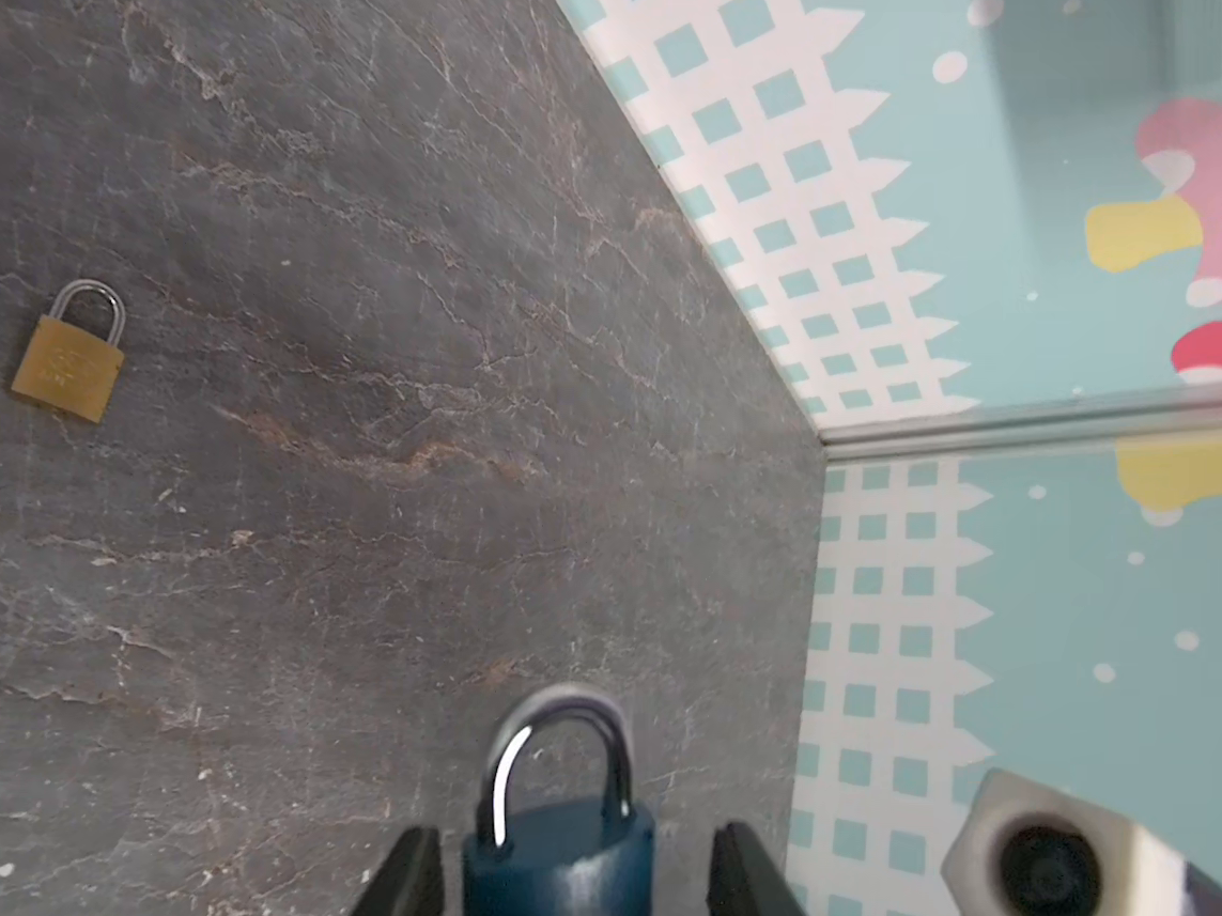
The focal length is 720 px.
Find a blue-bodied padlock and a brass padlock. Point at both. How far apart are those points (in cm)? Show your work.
Blue-bodied padlock: pixel (560, 863), depth ≈ 8.6 cm
Brass padlock: pixel (68, 368), depth ≈ 22.2 cm
Gap in the image plane ≈ 17.0 cm
Depth gap = 22.2 - 8.6 = 13.6 cm
Straight-line distance = √(gap in the image plane² + depth gap²) = √(17.0² + 13.6²) = 21.8 cm
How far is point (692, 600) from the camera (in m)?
0.543
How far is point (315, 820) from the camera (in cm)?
28.5
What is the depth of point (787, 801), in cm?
65.2
